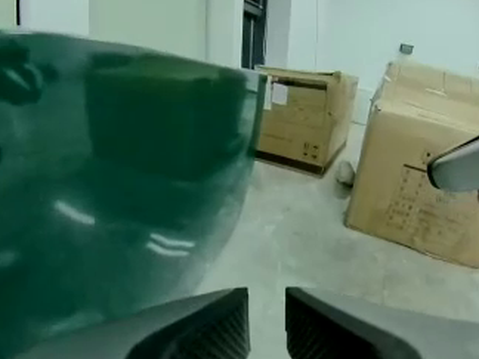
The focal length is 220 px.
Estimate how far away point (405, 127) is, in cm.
57.2
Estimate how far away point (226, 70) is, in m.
0.34
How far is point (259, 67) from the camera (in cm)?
109.1
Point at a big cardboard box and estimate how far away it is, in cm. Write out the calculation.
Location: (308, 108)
Opposite edges: (300, 169), (307, 73)
Apparent size = √((307 − 300)² + (169 − 73)²) = 96 px
Actual size ≈ 48.9 cm
Depth = focal length × actual size ÷ apparent size = 220 × 48.9 ÷ 96 = 112.1 cm
